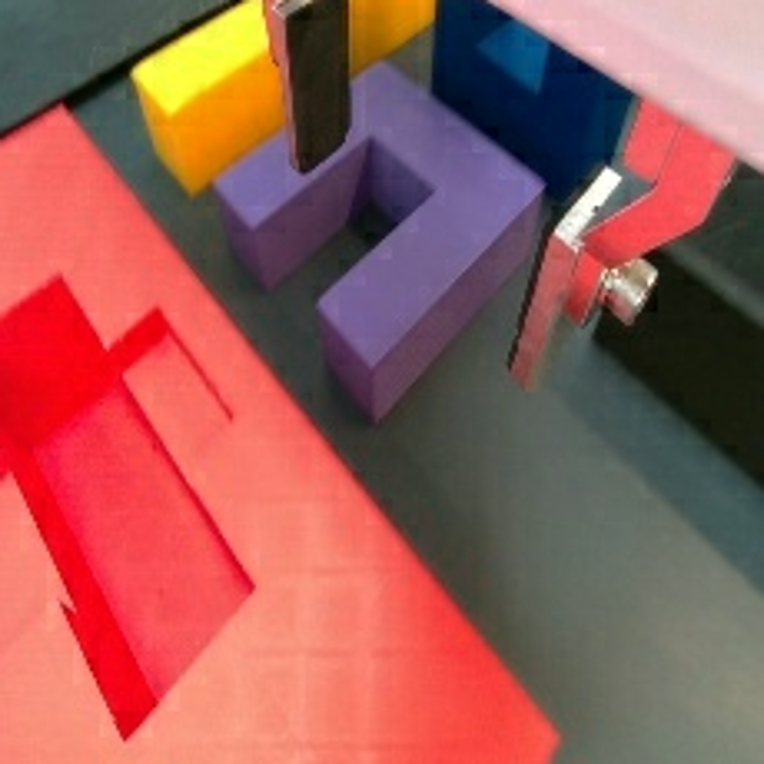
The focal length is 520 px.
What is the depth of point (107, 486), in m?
0.180
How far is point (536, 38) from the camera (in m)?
0.257
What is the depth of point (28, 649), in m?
0.114
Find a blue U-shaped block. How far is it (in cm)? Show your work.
Location: (559, 114)
Edges: (435, 46), (609, 156)
Apparent size = sqrt((609 - 435)^2 + (156 - 46)^2) = 206 px
Actual size: about 9.9 cm
Distance from the camera = focal length * actual size / apparent size = 520 * 9.9 / 206 = 25.0 cm
